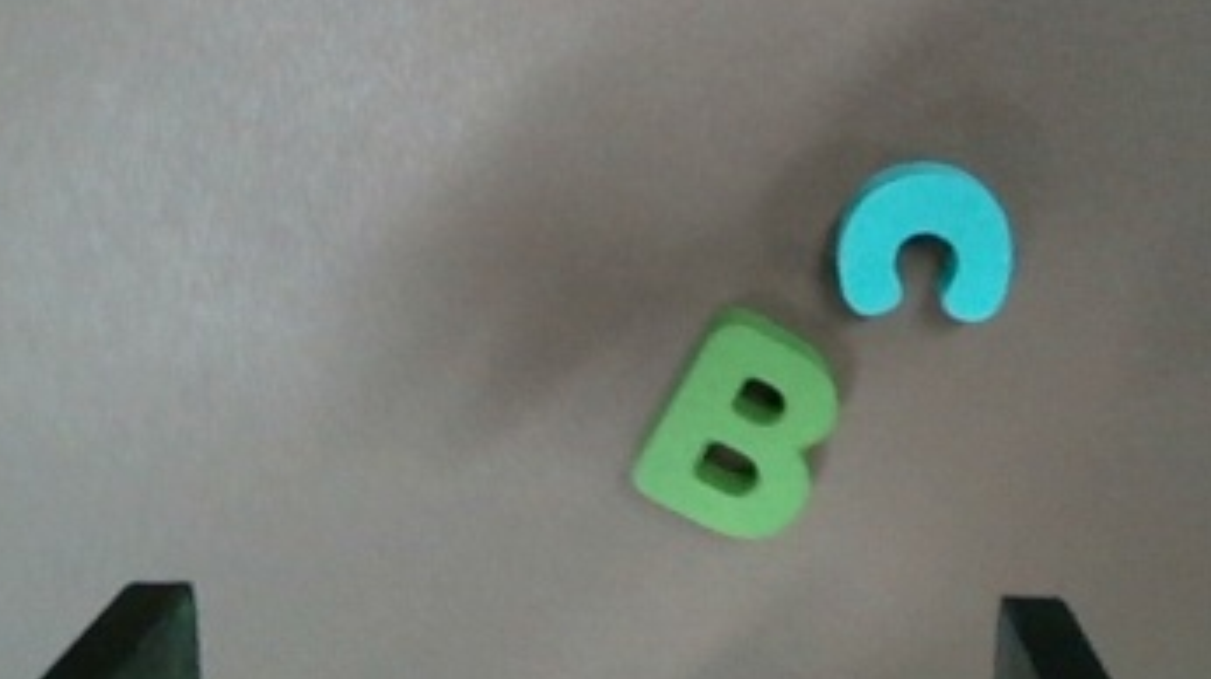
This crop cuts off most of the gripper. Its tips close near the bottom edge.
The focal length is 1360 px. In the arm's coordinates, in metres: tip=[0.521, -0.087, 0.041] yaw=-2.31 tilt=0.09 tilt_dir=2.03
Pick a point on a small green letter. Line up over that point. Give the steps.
Small green letter: at (747, 414)
Going straight down, the gripper lands at: (626, 499)
Error right in the image ≈ 0.018 m
Error up in the image ≈ 0.015 m
Image right, in the arm's axes = (cos(yaw), sin(yaw)) = (cos(-2.31), sin(-2.31)) = (-0.674, -0.739)
Image up, in the arm's axes = (-sin(yaw), cos(yaw)) = (0.739, -0.674)
Move = error right × image right + error up × image up = 0.018 × (-0.674, -0.739) + 0.015 × (0.739, -0.674) = (-0.001, -0.023) m
Target = tip + move = (0.521, -0.087) + (-0.001, -0.023) = (0.520, -0.110) m
Distance to move = √((-0.001)² + (-0.023)²) = 0.023 m
Already lined up (within 0.02 m)? 0.023 ≥ 0.02, so no
